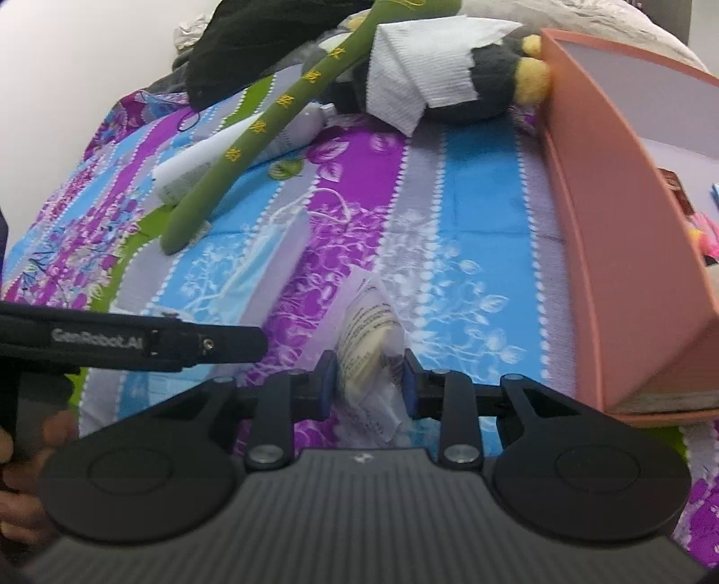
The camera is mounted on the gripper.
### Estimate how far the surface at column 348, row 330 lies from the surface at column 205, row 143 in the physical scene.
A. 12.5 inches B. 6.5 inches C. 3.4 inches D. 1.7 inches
A

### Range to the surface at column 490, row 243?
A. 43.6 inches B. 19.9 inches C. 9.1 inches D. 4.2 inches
C

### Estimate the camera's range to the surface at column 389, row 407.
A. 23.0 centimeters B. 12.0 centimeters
B

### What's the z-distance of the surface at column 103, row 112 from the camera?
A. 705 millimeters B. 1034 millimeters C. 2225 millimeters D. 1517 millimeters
B

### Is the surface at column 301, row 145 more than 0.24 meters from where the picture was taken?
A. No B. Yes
B

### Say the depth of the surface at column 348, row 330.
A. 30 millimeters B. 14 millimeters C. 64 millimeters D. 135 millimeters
D

